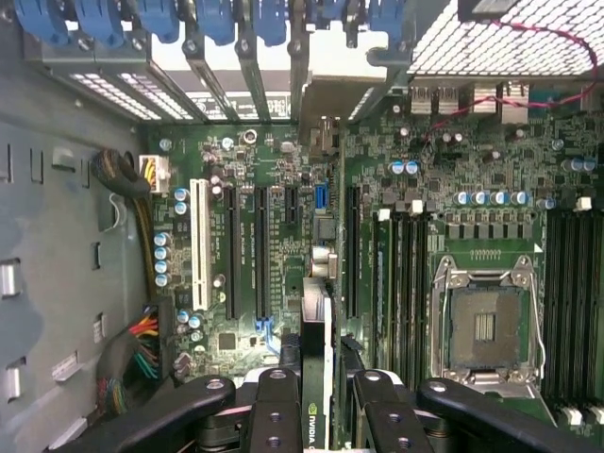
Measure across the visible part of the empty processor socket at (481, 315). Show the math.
True span ≈ 7.4 cm
Edges: (432, 315), (534, 315)
Span in the image = 534 - 432 = 102 px
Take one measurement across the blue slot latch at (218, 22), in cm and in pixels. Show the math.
True span ≈ 1.2 cm
Edges: (198, 24), (233, 21)
Span in the image = sqrt((233 - 198)^2 + (24 - 21)^2) = 35 px
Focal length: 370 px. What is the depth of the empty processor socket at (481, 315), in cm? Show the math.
Distance = focal length * true span / span in the image = 370 * 7.4 / 102 = 26.8 cm
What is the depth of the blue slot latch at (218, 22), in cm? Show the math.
Distance = focal length * true span / span in the image = 370 * 1.2 / 35 = 12.7 cm
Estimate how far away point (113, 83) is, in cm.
16.7
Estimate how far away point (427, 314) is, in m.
0.261
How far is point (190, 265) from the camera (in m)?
0.254
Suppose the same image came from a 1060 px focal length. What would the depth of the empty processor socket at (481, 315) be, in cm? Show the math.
Distance = focal length * true span / span in the image = 1060 * 7.4 / 102 = 76.9 cm
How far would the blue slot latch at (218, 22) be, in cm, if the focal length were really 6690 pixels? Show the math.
Distance = focal length * true span / span in the image = 6690 * 1.2 / 35 = 229.4 cm
